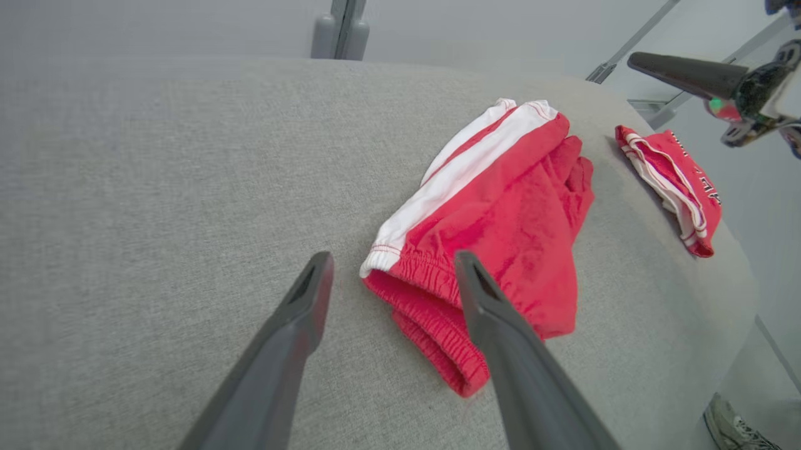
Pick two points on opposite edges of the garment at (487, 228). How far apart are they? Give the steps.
Actual size: about 17.5 cm
Endpoints: (433, 161), (570, 332)
Apparent size = sqrt((570 - 433)^2 + (332 - 161)^2) = 219 px
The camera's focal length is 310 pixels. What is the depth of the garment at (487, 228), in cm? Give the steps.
Distance from the camera = focal length * actual size / apparent size = 310 * 17.5 / 219 = 24.8 cm
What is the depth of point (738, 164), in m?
0.972
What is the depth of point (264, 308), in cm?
17.8
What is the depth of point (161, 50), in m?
0.503
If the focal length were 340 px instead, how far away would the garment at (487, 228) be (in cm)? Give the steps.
Distance from the camera = focal length * actual size / apparent size = 340 * 17.5 / 219 = 27.2 cm
